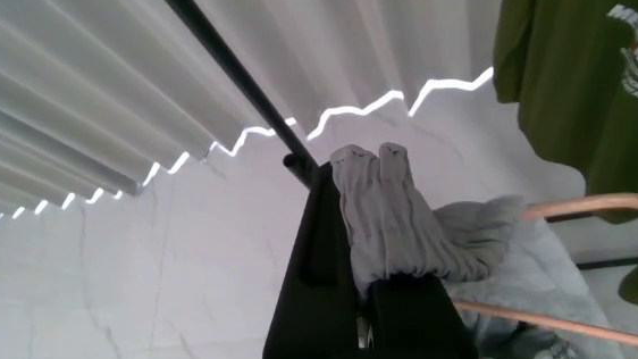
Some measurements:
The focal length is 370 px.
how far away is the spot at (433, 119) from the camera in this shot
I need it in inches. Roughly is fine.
roughly 52in
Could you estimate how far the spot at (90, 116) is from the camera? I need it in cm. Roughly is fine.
roughly 132cm
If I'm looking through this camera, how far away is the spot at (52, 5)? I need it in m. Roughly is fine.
roughly 0.93m
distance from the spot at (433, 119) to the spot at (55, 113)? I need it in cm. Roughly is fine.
roughly 135cm
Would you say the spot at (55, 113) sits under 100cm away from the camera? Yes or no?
no
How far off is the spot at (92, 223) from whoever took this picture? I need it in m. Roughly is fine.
roughly 1.76m
